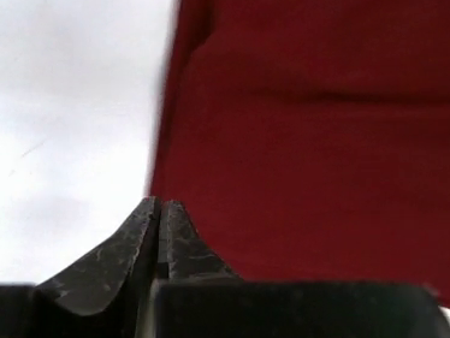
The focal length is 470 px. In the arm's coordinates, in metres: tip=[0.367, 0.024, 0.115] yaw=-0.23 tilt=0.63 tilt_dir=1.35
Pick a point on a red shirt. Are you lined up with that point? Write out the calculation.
Red shirt: pixel (368, 117)
Where the gripper would land, going straight down: (170, 141)
Error right in the picture ≈ 0.099 m
Error up in the picture ≈ 0.015 m
Picture right, in the arm's axes = (cos(yaw), sin(yaw)) = (cos(-0.23), sin(-0.23)) = (0.974, -0.228)
Picture up, in the arm's axes = (-sin(yaw), cos(yaw)) = (0.228, 0.974)
Move = error right × picture right + error up × picture up = 0.099 × (0.974, -0.228) + 0.015 × (0.228, 0.974) = (0.100, -0.008) m
Target = tip + move = (0.367, 0.024) + (0.100, -0.008) = (0.467, 0.016) m
Length of the move = √(0.100² + (-0.008)²) = 0.100 m
Lined up (within 0.02 m)? 0.100 ≥ 0.02, so no
